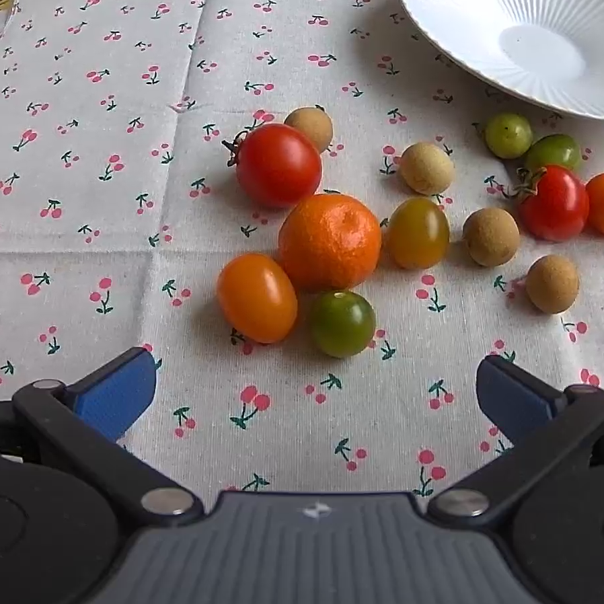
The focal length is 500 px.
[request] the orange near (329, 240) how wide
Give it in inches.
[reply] approximately 1.6 in
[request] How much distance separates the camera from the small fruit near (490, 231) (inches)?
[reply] approximately 8.4 in
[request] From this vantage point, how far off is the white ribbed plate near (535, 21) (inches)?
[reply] approximately 12.8 in
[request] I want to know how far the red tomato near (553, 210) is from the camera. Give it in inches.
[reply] approximately 8.7 in
